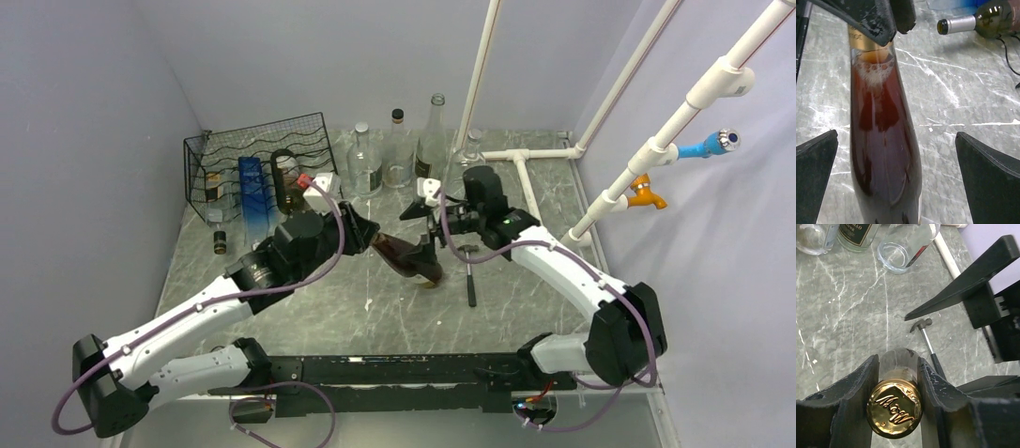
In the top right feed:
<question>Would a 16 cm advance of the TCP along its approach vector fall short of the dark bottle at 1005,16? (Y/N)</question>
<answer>Y</answer>
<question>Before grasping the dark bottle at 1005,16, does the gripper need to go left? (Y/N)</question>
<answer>N</answer>
